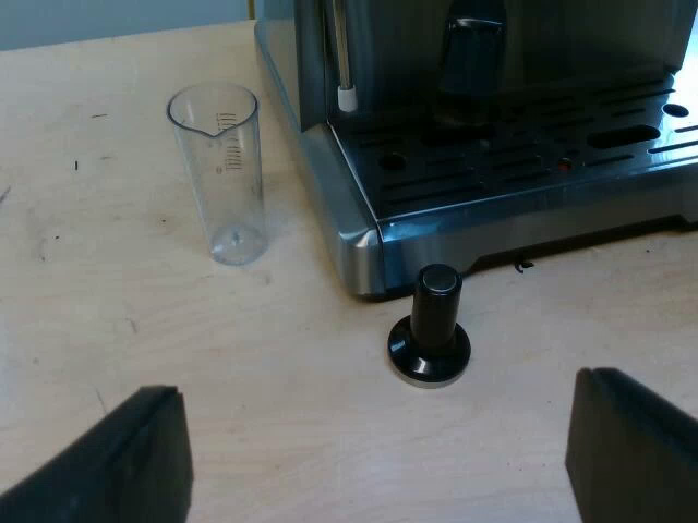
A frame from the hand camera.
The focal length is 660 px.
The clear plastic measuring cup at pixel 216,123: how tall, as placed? 11.2 centimeters
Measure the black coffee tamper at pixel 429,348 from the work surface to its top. 7.0 centimeters
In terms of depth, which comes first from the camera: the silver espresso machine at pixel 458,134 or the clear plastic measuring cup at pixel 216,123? the clear plastic measuring cup
